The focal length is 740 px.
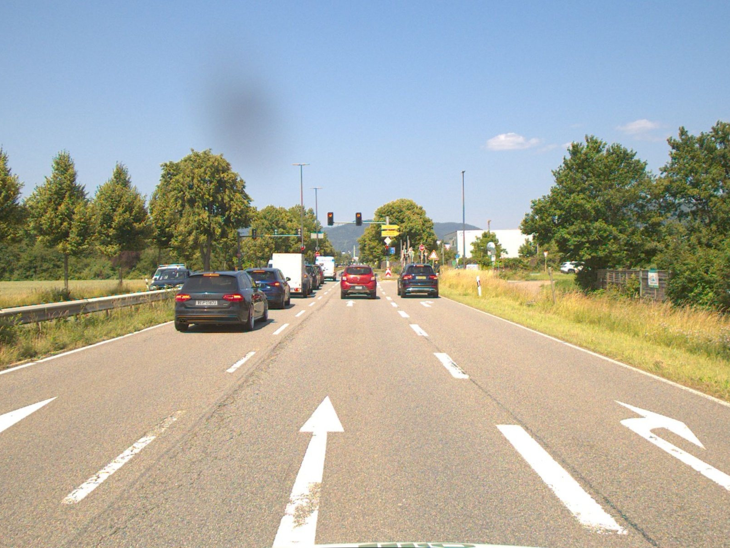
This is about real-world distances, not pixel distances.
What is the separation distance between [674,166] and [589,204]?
22.0 feet

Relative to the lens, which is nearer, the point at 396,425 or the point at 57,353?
the point at 396,425

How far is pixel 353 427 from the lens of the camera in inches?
279

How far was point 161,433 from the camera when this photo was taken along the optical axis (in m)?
6.94

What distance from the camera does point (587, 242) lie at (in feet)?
143

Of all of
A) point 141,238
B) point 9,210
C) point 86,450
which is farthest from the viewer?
point 141,238

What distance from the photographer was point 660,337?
627 inches

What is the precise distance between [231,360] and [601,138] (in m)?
37.5

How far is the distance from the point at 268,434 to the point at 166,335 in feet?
34.1

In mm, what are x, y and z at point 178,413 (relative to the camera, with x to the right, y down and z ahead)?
(-1963, 1395, 7796)

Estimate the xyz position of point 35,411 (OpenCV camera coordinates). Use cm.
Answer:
(-357, 142, 806)

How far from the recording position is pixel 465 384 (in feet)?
32.0

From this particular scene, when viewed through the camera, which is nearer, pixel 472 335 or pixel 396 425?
pixel 396 425

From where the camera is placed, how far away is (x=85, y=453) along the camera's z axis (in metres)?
6.20

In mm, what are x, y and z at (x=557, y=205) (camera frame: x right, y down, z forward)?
(11773, -4010, 44851)

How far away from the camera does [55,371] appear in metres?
11.0

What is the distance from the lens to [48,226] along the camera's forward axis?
52072 mm

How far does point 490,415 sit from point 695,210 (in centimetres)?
4176

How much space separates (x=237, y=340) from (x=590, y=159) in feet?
109

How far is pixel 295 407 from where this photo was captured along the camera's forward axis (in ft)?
26.8

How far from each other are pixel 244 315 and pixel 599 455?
39.2 feet

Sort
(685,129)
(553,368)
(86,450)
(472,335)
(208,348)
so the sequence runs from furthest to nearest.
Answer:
(685,129) > (472,335) > (208,348) > (553,368) > (86,450)

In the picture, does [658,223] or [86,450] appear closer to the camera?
[86,450]
